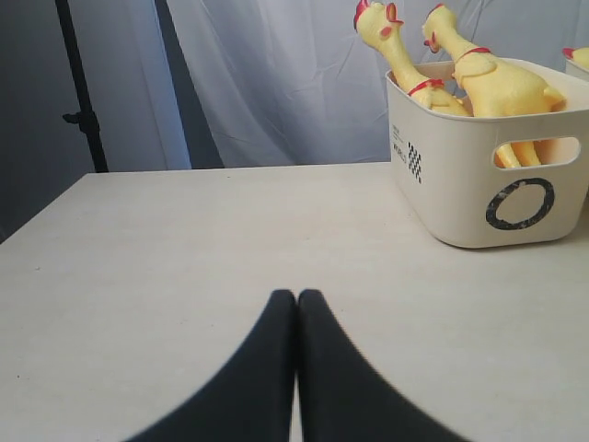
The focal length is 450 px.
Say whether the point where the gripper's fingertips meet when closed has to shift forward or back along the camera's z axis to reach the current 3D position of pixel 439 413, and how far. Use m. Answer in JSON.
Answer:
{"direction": "forward", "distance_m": 0.188}

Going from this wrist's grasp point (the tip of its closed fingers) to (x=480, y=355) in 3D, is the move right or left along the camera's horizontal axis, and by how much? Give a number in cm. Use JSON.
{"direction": "right", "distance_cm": 14.1}

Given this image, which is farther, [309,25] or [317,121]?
[317,121]

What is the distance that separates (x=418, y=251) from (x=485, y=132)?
0.14 metres

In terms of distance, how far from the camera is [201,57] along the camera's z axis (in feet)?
2.95

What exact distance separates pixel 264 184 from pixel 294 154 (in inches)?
12.56

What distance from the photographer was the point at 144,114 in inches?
41.41

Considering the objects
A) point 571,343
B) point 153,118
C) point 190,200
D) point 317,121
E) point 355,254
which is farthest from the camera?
point 153,118

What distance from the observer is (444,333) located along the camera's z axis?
1.214 ft

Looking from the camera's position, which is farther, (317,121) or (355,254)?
(317,121)

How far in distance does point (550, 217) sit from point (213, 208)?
15.25 inches

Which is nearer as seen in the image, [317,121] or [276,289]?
[276,289]

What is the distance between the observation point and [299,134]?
89.8cm

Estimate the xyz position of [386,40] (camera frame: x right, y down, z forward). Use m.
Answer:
(0.119, -0.203, 0.578)

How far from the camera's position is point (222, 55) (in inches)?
34.71

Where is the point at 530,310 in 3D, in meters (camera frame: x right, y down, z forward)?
(0.199, 0.093, 0.385)

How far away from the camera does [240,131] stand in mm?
975

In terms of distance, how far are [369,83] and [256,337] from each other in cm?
75.2

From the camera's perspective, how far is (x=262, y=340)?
0.09 meters

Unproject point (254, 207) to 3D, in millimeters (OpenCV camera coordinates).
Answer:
(-51, 10, 588)

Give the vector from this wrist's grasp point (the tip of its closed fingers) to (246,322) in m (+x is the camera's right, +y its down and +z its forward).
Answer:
(-0.043, 0.076, 0.280)

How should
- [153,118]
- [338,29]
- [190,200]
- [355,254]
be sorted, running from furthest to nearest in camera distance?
[153,118] → [338,29] → [190,200] → [355,254]

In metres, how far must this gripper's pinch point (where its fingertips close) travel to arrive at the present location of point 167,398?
0.26

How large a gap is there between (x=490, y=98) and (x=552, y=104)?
0.218 ft

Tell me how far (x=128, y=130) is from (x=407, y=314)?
0.89 meters

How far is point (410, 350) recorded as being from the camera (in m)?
0.36

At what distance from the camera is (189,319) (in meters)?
0.41
